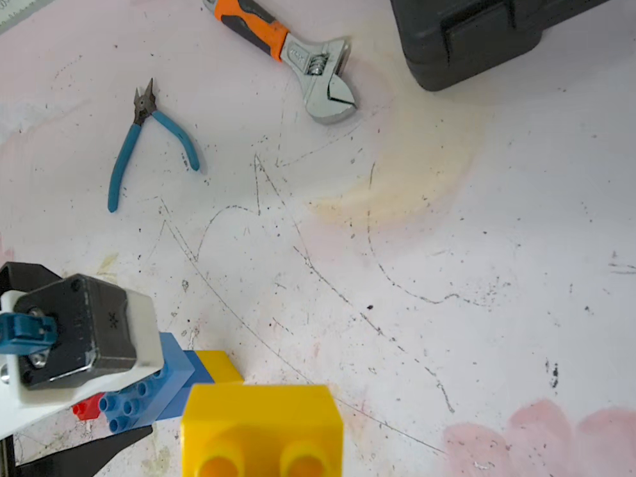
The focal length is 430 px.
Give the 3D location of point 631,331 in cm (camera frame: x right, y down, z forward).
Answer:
(16.1, 4.7, 25.0)

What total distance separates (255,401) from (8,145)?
618 millimetres

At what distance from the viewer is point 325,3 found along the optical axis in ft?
1.209

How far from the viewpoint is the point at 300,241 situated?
1.100 ft

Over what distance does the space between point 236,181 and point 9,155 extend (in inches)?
14.79

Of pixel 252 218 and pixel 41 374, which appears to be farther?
pixel 252 218

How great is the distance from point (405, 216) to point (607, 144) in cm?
11.3

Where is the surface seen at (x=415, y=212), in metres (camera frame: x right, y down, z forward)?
(0.063, -0.015, 0.307)

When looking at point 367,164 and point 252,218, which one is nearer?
point 367,164

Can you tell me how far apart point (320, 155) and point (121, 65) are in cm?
27.4

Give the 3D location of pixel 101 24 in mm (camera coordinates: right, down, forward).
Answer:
(-254, -231, 492)

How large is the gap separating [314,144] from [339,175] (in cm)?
3.3

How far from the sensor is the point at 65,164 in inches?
18.70

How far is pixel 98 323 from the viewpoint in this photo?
0.131 meters

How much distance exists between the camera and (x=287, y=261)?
13.24 inches

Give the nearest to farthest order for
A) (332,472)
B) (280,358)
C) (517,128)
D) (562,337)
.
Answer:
(332,472), (562,337), (517,128), (280,358)

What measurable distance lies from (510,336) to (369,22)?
0.762ft

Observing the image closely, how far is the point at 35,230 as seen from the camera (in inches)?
18.78

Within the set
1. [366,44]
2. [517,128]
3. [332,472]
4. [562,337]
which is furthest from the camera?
[366,44]

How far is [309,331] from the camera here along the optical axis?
31.7cm

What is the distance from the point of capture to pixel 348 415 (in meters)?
0.295

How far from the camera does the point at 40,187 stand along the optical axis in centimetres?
48.6
